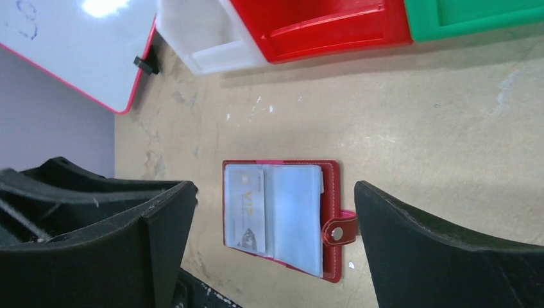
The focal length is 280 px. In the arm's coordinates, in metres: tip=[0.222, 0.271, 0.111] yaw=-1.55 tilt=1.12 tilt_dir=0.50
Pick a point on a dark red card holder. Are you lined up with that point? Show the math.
Dark red card holder: at (339, 219)
Spot straight below the gripper: (361, 180)
Error right in the image ≈ -0.004 m
Error up in the image ≈ -0.027 m
Image right, in the arm's axes = (cos(yaw), sin(yaw)) = (cos(-1.55), sin(-1.55)) = (0.021, -1.000)
Image up, in the arm's axes = (-sin(yaw), cos(yaw)) = (1.000, 0.021)
Move = error right × image right + error up × image up = -0.004 × (0.021, -1.000) + (-0.027) × (1.000, 0.021) = (-0.027, 0.003) m
New position = tip + move = (0.222, 0.271) + (-0.027, 0.003) = (0.195, 0.274) m
Distance to move = √((-0.027)² + 0.003²) = 0.027 m
Lined up (within 0.02 m)? 0.027 ≥ 0.02, so no
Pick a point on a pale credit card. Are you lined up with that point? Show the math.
Pale credit card: at (246, 179)
Spot straight below the gripper: (361, 180)
Error right in the image ≈ -0.127 m
Error up in the image ≈ -0.001 m
Image right, in the arm's axes = (cos(yaw), sin(yaw)) = (cos(-1.55), sin(-1.55)) = (0.021, -1.000)
Image up, in the arm's axes = (-sin(yaw), cos(yaw)) = (1.000, 0.021)
Move = error right × image right + error up × image up = -0.127 × (0.021, -1.000) + (-0.001) × (1.000, 0.021) = (-0.004, 0.127) m
New position = tip + move = (0.222, 0.271) + (-0.004, 0.127) = (0.218, 0.398) m
Distance to move = √((-0.004)² + 0.127²) = 0.127 m
Lined up (within 0.02 m)? 0.127 ≥ 0.02, so no
